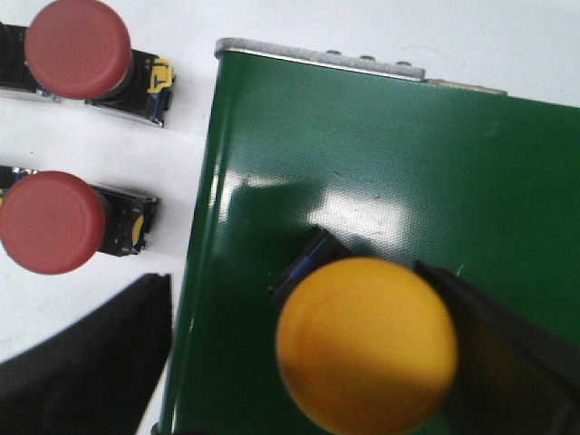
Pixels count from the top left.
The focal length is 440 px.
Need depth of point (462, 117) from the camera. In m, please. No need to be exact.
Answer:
Roughly 0.17 m.
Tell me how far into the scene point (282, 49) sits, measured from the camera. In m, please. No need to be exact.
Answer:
0.17 m from the camera.
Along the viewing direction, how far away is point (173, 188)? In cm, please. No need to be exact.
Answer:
Somewhere near 24 cm.
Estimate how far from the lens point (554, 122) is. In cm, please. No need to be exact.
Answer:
I'd say 17 cm.
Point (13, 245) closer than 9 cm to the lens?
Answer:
no
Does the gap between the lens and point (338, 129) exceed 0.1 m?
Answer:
yes
